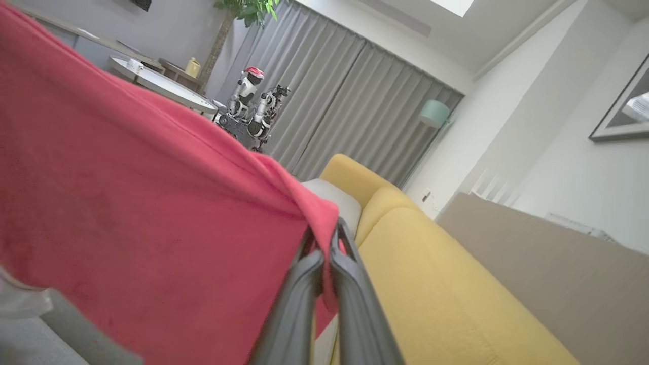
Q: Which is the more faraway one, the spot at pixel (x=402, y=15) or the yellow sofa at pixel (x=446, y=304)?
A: the spot at pixel (x=402, y=15)
